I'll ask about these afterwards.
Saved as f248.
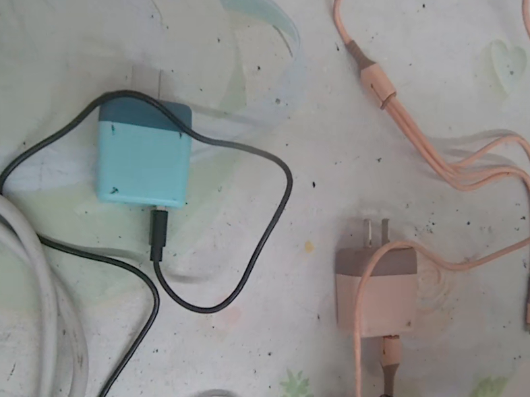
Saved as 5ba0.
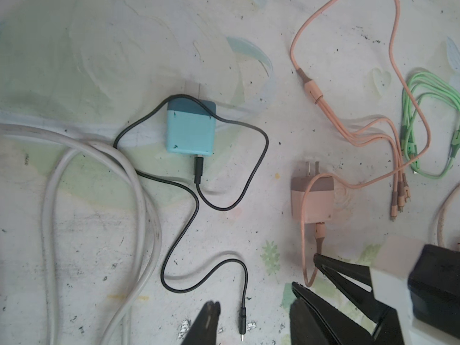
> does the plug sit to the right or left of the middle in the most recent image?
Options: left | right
right
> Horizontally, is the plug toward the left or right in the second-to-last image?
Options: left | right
right
